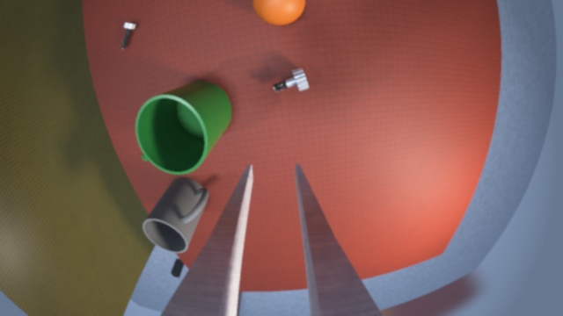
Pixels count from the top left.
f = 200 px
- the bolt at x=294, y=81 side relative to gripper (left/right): Right
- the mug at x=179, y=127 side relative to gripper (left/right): Left
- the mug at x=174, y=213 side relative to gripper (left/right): Left
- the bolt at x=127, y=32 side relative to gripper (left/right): Left
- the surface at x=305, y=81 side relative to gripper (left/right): Right
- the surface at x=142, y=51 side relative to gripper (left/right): Left
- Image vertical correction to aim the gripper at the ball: Up
